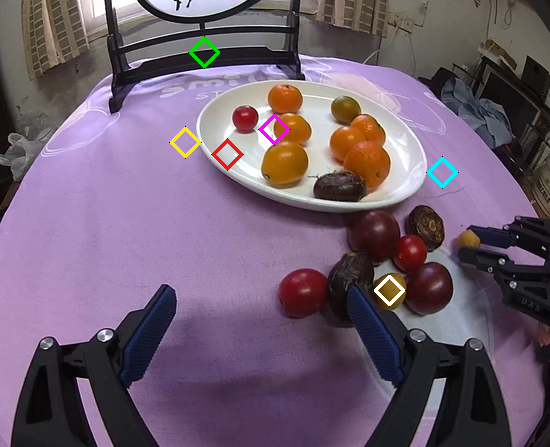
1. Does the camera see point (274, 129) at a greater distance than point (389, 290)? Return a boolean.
true
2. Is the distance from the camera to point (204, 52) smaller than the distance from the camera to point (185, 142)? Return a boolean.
false
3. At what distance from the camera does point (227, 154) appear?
221 mm
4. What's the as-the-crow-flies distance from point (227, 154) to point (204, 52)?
295 mm
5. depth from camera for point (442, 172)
263 mm
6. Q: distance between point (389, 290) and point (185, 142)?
246 mm
